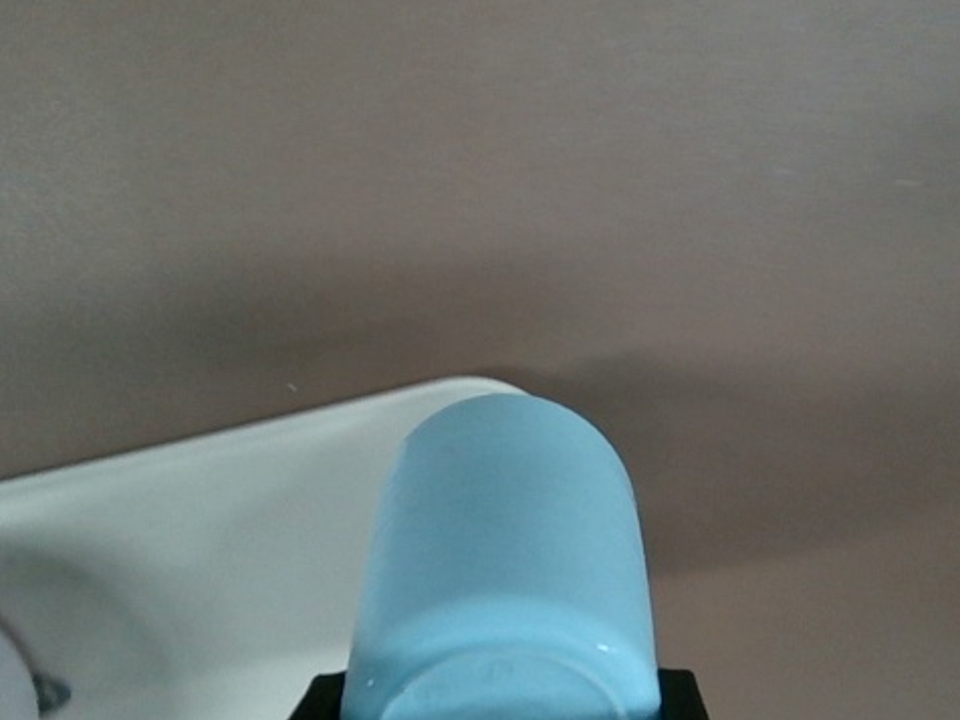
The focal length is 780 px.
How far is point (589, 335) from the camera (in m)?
0.251
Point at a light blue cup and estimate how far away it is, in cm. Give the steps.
Position in the image: (501, 704)
Opposite edges: (355, 630), (652, 630)
Span in pixels = 652 − 355 = 297 px
Real span ≈ 5.5 cm
Distance = focal length × real span ÷ span in pixels = 780 × 5.5 ÷ 297 = 14.4 cm
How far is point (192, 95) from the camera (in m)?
0.224
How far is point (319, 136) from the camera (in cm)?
22.9
